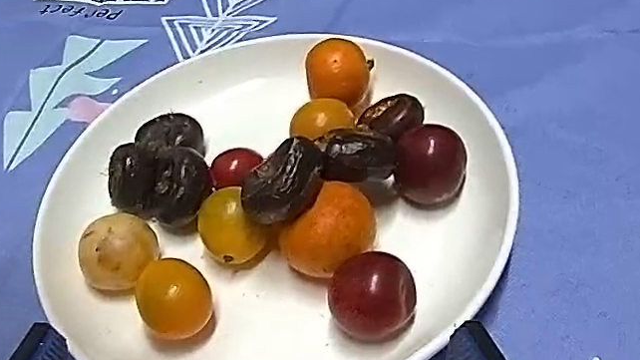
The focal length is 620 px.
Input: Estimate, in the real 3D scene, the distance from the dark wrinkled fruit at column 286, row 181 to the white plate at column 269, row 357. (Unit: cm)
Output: 8.1
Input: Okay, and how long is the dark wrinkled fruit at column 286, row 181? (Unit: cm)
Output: 4.7
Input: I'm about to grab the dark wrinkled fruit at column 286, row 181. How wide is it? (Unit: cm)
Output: 3.0
